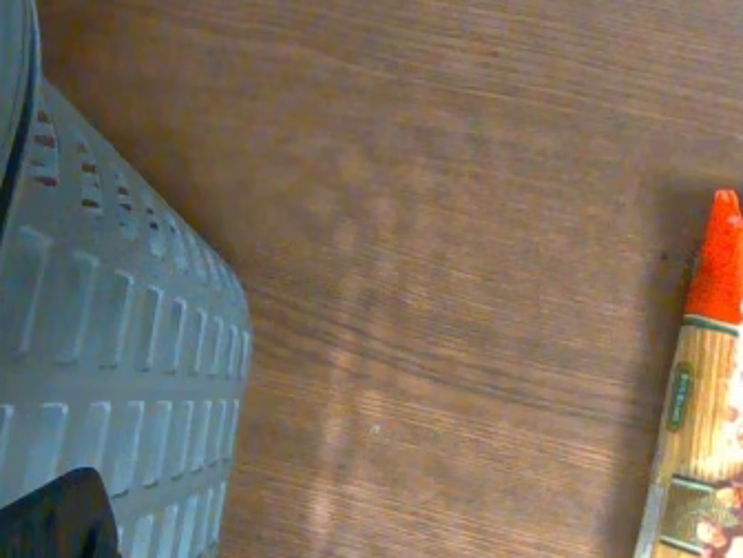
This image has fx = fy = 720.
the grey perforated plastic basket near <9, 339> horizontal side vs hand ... Left.
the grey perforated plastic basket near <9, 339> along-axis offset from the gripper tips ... 6cm.
